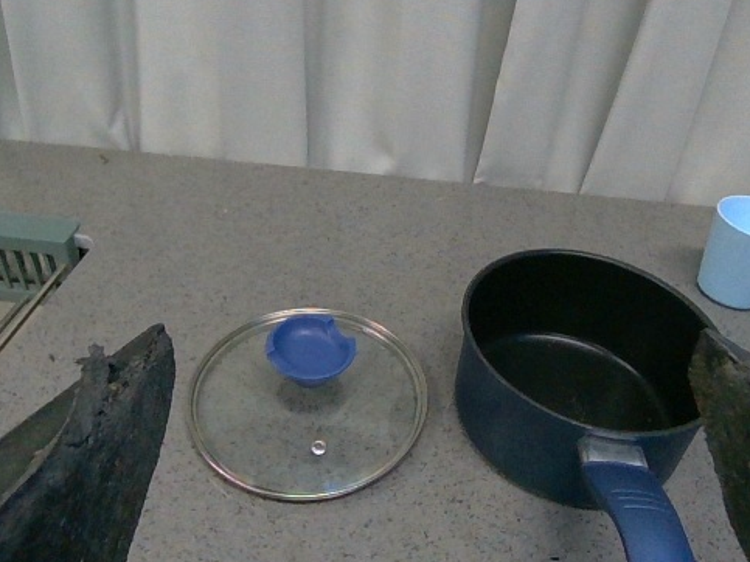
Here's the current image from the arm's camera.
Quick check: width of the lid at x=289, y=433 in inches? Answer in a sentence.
The breadth of the lid at x=289, y=433 is about 6.5 inches.
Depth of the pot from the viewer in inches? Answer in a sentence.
The range from the camera to the pot is 18.1 inches.
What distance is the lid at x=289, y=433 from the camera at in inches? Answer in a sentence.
From the lens, the lid at x=289, y=433 is about 16.4 inches away.
